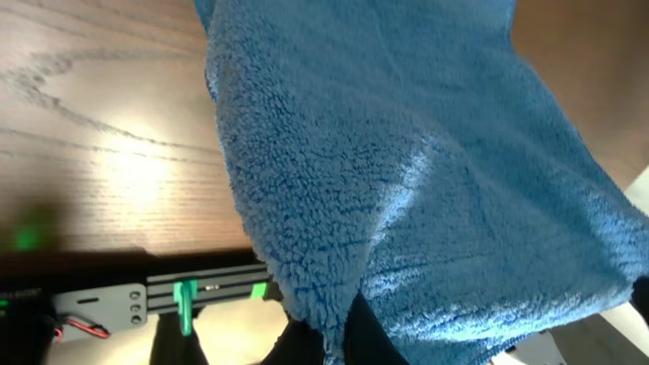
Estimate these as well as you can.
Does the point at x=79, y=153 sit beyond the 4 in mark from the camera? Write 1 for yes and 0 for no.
1
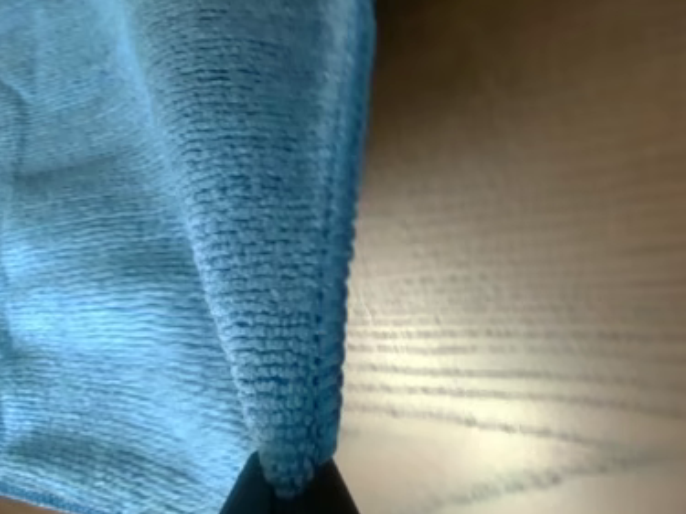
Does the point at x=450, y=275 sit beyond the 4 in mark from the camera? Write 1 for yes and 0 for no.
1
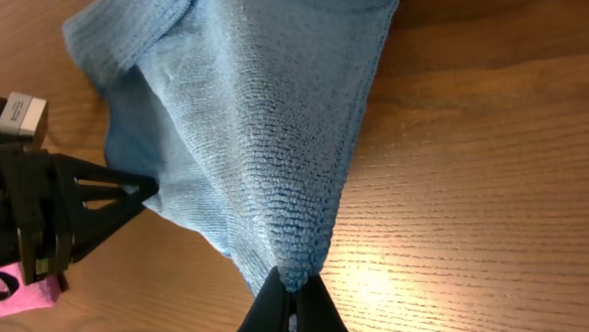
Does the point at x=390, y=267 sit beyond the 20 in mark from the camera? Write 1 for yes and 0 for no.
0
